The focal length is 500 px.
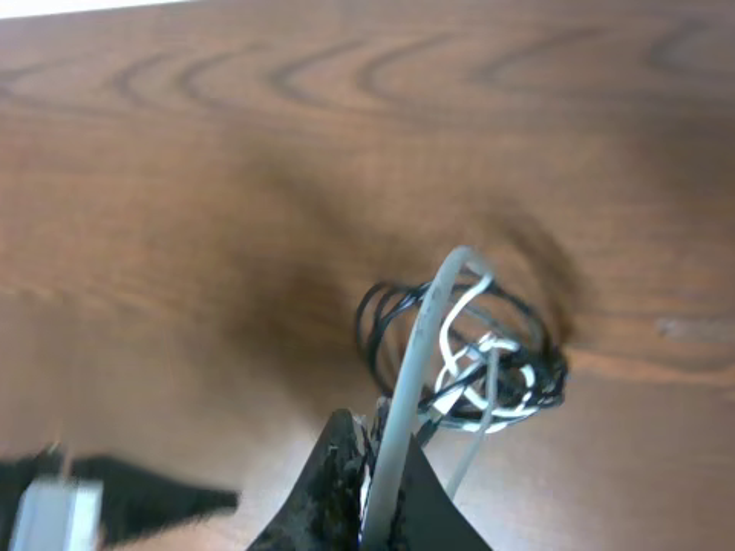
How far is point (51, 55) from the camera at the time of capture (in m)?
0.581

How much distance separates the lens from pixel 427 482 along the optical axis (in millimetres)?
66

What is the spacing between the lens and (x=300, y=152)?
1.529 ft

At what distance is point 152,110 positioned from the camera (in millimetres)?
523

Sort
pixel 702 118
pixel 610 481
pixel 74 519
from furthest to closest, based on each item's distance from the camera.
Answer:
pixel 702 118 → pixel 610 481 → pixel 74 519

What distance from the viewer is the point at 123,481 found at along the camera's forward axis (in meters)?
0.249

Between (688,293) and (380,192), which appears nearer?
(688,293)

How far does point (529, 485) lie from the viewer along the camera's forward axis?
0.365 metres

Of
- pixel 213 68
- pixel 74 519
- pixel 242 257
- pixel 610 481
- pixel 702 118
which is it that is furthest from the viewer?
pixel 213 68

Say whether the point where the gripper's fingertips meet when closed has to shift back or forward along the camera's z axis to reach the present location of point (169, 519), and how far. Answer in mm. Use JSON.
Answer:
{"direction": "forward", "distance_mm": 174}

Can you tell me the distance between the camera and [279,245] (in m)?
0.454

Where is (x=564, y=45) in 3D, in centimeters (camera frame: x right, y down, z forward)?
(16.4, -19.3, 41.7)

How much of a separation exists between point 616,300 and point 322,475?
35.8 centimetres

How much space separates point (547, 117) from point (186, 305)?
362 mm

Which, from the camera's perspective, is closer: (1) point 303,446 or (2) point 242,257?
(1) point 303,446

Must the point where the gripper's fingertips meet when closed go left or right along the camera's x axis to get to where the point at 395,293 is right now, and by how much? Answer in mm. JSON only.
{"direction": "right", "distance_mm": 26}

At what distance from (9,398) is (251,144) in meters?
0.367

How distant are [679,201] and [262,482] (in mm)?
397

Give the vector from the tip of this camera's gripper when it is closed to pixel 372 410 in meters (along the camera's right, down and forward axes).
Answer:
(0.007, 0.076, 0.310)

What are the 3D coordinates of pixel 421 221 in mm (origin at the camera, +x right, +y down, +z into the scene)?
(46, -46, 423)

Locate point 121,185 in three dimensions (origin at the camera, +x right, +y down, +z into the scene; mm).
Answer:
(-260, -95, 516)

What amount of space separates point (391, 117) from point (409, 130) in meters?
0.023

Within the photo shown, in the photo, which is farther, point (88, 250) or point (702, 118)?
point (88, 250)

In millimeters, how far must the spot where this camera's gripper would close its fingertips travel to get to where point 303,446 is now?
342

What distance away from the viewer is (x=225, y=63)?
1.669ft

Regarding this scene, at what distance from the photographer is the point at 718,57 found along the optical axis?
384 millimetres

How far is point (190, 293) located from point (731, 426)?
442 millimetres
